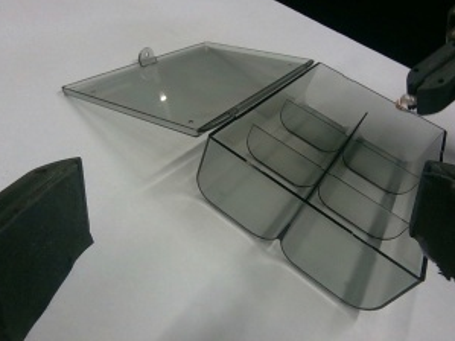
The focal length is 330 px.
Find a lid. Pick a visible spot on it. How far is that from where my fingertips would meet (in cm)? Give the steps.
Where the fingertips would meet: at (245, 180), depth ≈ 11.4 cm
Lid: at (187, 89), depth ≈ 29.2 cm
Ahead = object depth - fingertip depth = 29.2 - 11.4 = 17.8 cm
Right of the fingertips ≈ -3.6 cm
Down from the fingertips ≈ -6.9 cm
Straight-line distance = √(ahead² + right² + down²) = √(17.8² + (-3.6)² + (-6.9)²) = 19.4 cm
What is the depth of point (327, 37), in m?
0.523
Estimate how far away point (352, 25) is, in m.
0.728
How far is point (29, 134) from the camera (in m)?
0.203
